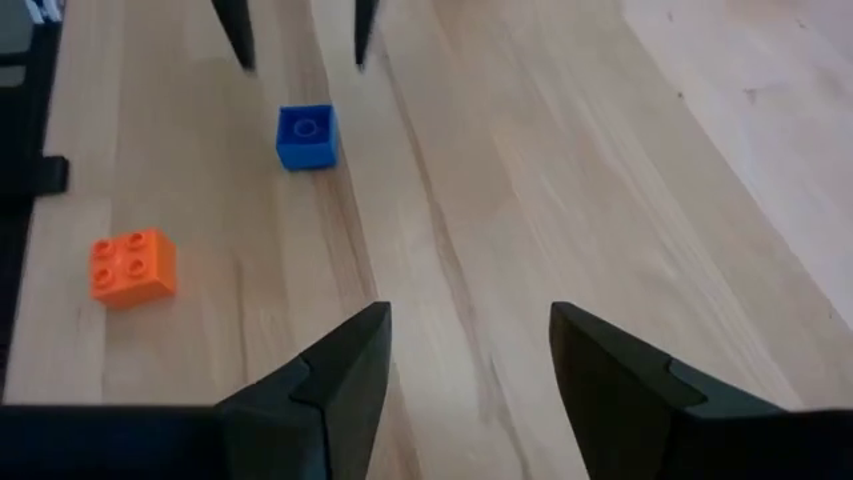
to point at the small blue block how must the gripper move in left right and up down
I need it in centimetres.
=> Left 8.1 cm, then up 2.4 cm
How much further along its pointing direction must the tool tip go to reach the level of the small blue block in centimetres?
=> 15.8 cm
